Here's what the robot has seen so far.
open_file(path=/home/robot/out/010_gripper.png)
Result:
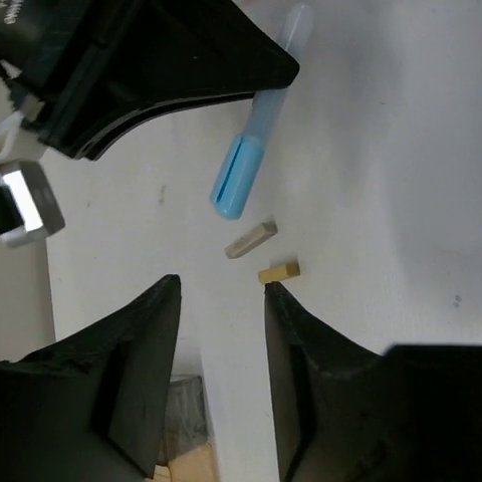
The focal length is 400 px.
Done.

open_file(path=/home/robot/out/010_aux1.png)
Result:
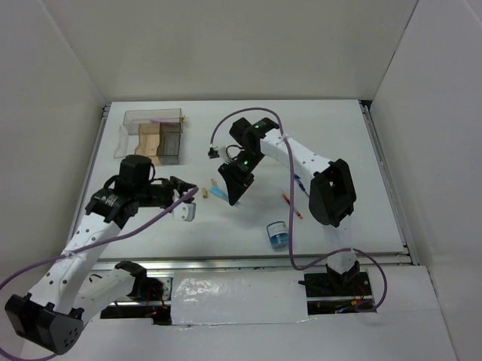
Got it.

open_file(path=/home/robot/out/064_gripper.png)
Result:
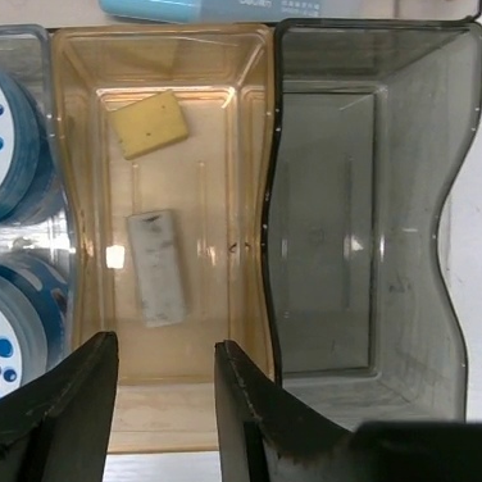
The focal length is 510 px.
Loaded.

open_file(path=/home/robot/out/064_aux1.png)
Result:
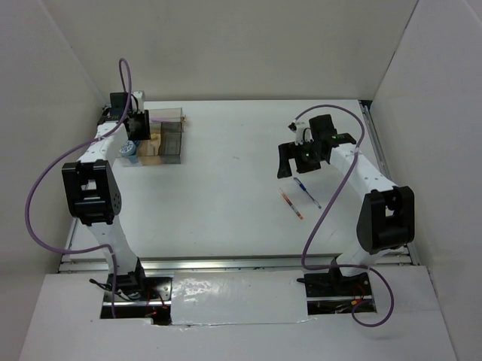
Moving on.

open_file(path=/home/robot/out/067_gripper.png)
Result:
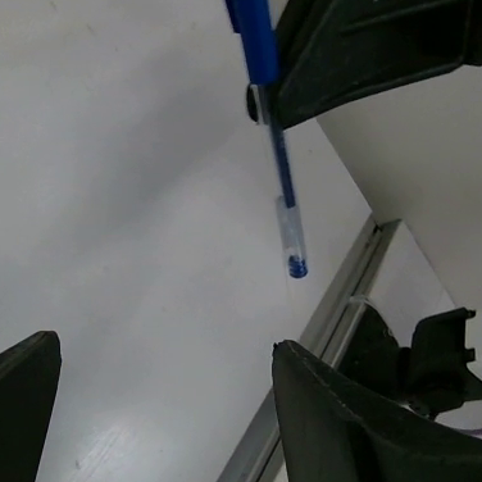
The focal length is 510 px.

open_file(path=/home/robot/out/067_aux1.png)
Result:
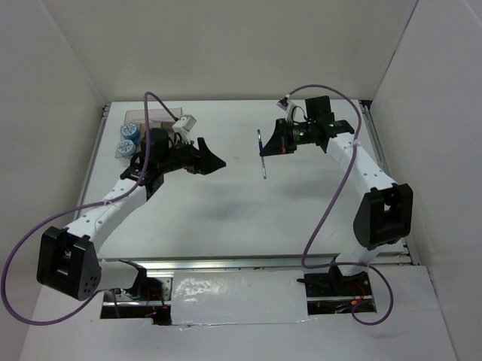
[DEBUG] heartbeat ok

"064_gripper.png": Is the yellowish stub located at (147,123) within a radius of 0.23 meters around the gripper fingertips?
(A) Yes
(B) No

A

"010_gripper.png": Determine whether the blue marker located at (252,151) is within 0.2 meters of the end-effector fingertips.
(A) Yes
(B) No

A

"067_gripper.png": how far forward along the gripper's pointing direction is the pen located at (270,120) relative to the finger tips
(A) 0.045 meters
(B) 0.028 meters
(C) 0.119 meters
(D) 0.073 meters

D

